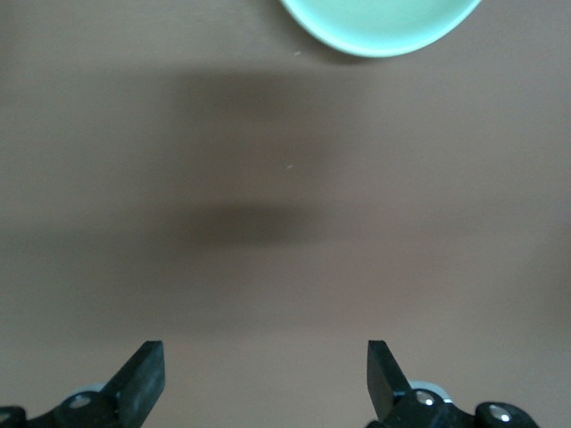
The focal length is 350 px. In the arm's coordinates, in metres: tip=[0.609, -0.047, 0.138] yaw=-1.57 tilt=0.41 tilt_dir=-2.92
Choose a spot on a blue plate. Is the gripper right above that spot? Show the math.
Blue plate: pixel (358, 27)
Going straight down, the gripper lands at: (258, 211)
Gap right in the picture ~ 0.072 m
Gap up in the picture ~ 0.136 m
Picture right, in the arm's axes = (cos(yaw), sin(yaw)) = (cos(-1.57), sin(-1.57)) = (0.001, -1.000)
Picture up, in the arm's axes = (-sin(yaw), cos(yaw)) = (1.000, 0.001)
Move = gap right * picture right + gap up * picture up = 0.072 * (0.001, -1.000) + 0.136 * (1.000, 0.001) = (0.136, -0.072) m
New position = tip + move = (0.609, -0.047) + (0.136, -0.072) = (0.745, -0.119) m
Length of the move = sqrt(0.136**2 + (-0.072)**2) = 0.154 m
Lined up (within 0.02 m)? 0.154 >= 0.02, so no
